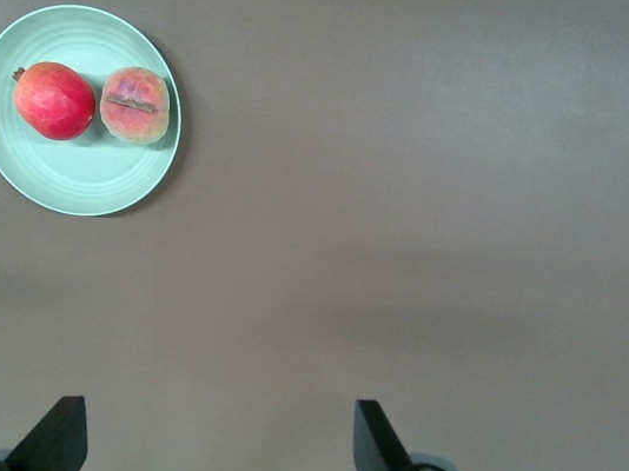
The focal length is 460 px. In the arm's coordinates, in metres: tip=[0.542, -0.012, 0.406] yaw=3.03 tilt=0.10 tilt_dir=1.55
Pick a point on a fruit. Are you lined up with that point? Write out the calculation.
Fruit: at (54, 99)
Spot straight below the gripper: (239, 222)
Offset right in the picture: about -0.183 m
Offset up in the picture: about 0.141 m
Picture right, in the arm's axes = (cos(yaw), sin(yaw)) = (cos(3.03), sin(3.03)) = (-0.994, 0.111)
Picture up, in the arm's axes = (-sin(yaw), cos(yaw)) = (-0.111, -0.994)
Move = offset right * picture right + offset up * picture up = -0.183 * (-0.994, 0.111) + 0.141 * (-0.111, -0.994) = (0.166, -0.160) m
Goal = tip + move = (0.542, -0.012) + (0.166, -0.160) = (0.708, -0.172) m
Length of the move = sqrt(0.166^2 + (-0.160)^2) = 0.231 m
Lined up (within 0.02 m)? 0.231 >= 0.02, so no
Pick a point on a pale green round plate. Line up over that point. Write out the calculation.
Pale green round plate: at (88, 176)
Spot straight below the gripper: (239, 222)
Offset right in the picture: about -0.179 m
Offset up in the picture: about 0.059 m
Picture right, in the arm's axes = (cos(yaw), sin(yaw)) = (cos(3.03), sin(3.03)) = (-0.994, 0.111)
Picture up, in the arm's axes = (-sin(yaw), cos(yaw)) = (-0.111, -0.994)
Move = offset right * picture right + offset up * picture up = -0.179 * (-0.994, 0.111) + 0.059 * (-0.111, -0.994) = (0.171, -0.079) m
Goal = tip + move = (0.542, -0.012) + (0.171, -0.079) = (0.713, -0.091) m
Length of the move = sqrt(0.171^2 + (-0.079)^2) = 0.188 m
Lined up to begin with (within 0.02 m)? 0.188 >= 0.02, so no
